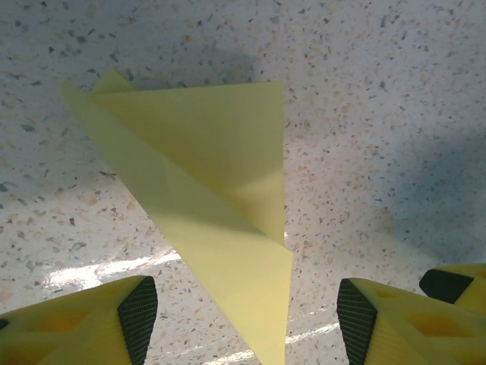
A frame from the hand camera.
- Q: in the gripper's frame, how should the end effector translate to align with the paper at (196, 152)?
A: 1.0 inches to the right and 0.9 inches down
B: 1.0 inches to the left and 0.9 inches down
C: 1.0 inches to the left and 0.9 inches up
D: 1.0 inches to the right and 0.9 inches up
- C
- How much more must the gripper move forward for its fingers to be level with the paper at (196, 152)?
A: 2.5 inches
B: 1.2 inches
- A
